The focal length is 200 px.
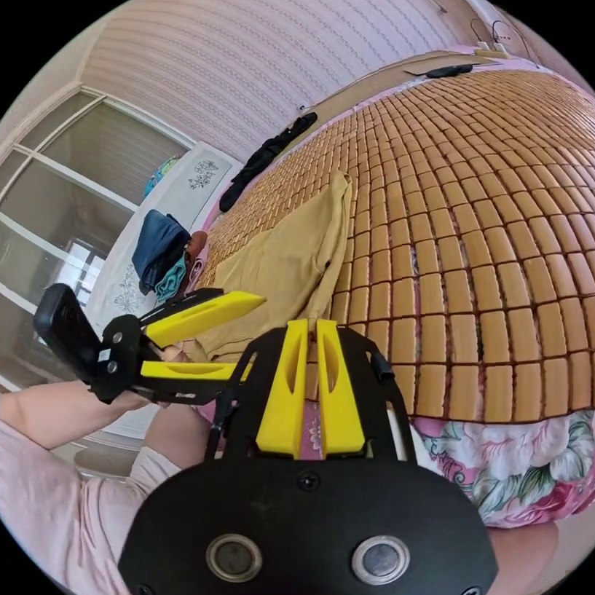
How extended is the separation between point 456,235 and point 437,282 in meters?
0.051

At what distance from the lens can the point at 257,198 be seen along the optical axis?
2.200 feet

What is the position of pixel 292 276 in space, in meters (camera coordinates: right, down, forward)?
(-0.007, -0.028, 0.270)

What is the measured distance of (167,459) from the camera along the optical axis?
0.269 m

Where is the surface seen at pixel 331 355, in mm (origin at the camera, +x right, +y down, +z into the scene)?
(15, 27, 91)

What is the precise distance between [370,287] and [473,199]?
14.0 cm

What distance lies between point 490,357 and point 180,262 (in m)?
0.863

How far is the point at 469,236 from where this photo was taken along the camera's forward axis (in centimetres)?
13.3

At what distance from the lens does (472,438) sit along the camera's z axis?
3.05 inches

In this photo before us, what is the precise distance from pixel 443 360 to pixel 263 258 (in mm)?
317

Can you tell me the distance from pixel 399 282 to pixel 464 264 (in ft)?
0.190

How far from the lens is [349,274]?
0.213 metres

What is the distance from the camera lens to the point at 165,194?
1.185 m

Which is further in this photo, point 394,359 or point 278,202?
point 278,202

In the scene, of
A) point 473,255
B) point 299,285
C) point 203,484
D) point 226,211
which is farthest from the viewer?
point 226,211

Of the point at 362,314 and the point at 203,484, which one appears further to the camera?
the point at 362,314

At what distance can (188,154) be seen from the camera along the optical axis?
1.336 m

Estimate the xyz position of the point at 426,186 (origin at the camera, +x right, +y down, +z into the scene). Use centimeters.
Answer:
(14.2, -13.1, 18.7)

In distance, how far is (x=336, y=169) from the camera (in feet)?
1.182

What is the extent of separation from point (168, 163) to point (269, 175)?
4.401ft

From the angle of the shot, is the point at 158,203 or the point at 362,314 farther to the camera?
the point at 158,203

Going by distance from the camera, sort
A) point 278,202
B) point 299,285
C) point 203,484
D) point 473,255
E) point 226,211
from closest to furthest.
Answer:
point 203,484 → point 473,255 → point 299,285 → point 278,202 → point 226,211

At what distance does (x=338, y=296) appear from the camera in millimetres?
211
